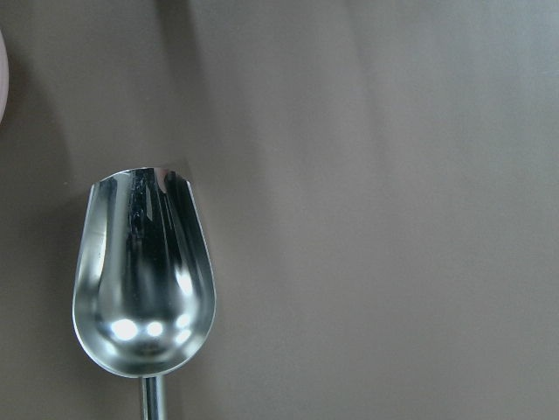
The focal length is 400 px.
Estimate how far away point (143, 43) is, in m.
0.301
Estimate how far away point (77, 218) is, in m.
0.302
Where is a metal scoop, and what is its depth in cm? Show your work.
Pixel: (144, 272)
Opposite edges: (73, 293), (215, 293)
Span in the image = 215 − 73 = 142 px
True span ≈ 9.7 cm
Distance from the camera = focal length × true span / span in the image = 400 × 9.7 / 142 = 27.3 cm
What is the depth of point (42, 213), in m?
0.299
